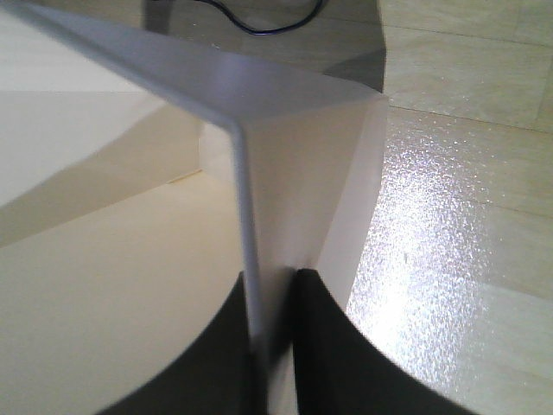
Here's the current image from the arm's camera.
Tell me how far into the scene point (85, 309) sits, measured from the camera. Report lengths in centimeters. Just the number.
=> 30.9
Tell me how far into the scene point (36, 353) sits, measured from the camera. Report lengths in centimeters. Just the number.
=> 25.0
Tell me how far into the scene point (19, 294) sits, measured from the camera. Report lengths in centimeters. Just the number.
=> 30.4
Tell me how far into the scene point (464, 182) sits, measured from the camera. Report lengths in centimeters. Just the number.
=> 69.3
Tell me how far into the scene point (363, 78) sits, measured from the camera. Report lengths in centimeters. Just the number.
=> 72.6
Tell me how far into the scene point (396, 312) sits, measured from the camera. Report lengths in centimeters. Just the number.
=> 73.2
